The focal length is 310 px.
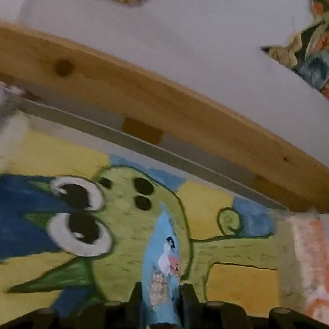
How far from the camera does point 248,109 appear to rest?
1.360 ft

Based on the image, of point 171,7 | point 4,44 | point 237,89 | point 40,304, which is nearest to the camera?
point 40,304

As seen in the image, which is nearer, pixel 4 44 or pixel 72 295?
pixel 72 295

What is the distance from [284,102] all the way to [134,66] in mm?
224

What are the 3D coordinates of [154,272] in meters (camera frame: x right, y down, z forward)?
(-0.005, 0.050, 0.137)

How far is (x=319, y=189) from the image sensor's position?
15.64 inches

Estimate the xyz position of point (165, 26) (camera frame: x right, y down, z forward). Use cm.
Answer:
(0.1, -17.4, 35.6)

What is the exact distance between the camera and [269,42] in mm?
373

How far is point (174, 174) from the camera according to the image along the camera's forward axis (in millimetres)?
348

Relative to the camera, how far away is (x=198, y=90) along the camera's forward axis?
39.7cm

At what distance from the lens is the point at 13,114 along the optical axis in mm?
278

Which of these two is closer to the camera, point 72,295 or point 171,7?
point 72,295

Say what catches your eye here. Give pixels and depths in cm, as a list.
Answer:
- thin blue packet (161,260): 14.2 cm

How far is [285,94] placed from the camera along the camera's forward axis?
40.8 centimetres

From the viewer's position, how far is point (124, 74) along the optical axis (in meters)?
0.32

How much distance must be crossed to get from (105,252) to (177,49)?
26.3 cm

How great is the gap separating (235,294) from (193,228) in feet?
0.27

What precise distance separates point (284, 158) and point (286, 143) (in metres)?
0.02
